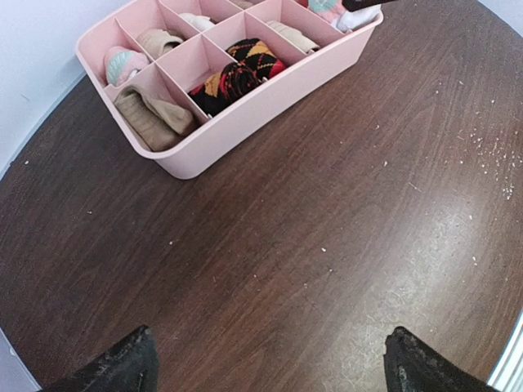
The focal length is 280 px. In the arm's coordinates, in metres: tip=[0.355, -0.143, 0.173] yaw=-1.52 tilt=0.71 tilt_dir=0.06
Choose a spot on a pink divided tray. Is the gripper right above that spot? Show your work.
Pink divided tray: at (184, 69)
Going straight down, the gripper lands at: (272, 308)
Error right in the image: about -0.097 m
Error up in the image: about 0.242 m
Image right, in the arm's axes = (cos(yaw), sin(yaw)) = (cos(-1.52), sin(-1.52)) = (0.051, -0.999)
Image up, in the arm's axes = (-sin(yaw), cos(yaw)) = (0.999, 0.051)
Move = error right * image right + error up * image up = -0.097 * (0.051, -0.999) + 0.242 * (0.999, 0.051) = (0.237, 0.109) m
Goal = tip + move = (0.355, -0.143) + (0.237, 0.109) = (0.592, -0.034) m
Distance to move = sqrt(0.237^2 + 0.109^2) = 0.261 m
Lined up (within 0.02 m)? 0.261 >= 0.02, so no
